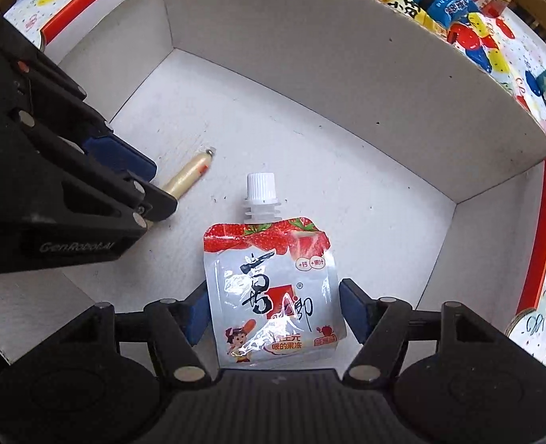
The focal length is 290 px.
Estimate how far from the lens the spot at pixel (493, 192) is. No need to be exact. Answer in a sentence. It's 6 in away.
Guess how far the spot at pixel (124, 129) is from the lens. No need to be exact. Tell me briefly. 8 in or so.
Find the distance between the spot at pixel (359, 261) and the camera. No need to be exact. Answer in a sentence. Its depth is about 8 in.
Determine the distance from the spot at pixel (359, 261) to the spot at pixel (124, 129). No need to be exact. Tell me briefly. About 8 in apart.
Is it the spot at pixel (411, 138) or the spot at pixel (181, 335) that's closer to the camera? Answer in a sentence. That would be the spot at pixel (181, 335).
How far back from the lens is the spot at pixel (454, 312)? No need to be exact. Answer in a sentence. Its depth is about 3 in.
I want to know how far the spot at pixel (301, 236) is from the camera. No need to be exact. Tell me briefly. Looks like 6 in.
